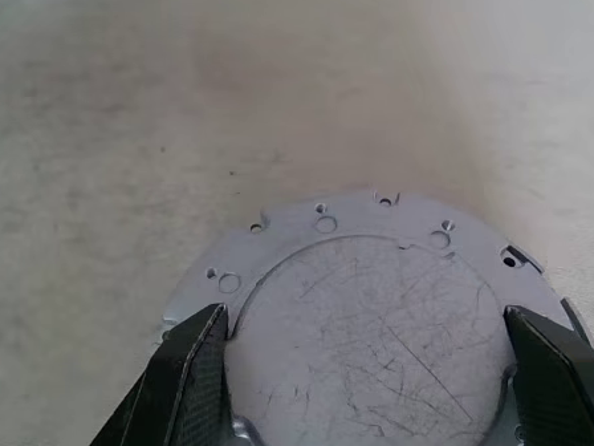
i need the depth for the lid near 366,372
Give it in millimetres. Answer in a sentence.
The depth of the lid near 366,372 is 94mm.

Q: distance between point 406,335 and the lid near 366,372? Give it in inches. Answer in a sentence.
The estimated distance from the lid near 366,372 to point 406,335 is 0.4in.

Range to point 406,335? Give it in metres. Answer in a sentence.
Along the camera's viewing axis, point 406,335 is 0.098m out.

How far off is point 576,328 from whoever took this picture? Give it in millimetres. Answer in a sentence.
The distance from the camera to point 576,328 is 103mm.

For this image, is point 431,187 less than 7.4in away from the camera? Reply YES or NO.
YES.

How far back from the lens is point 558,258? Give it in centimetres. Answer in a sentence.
Measured from the camera, point 558,258 is 13.4cm away.

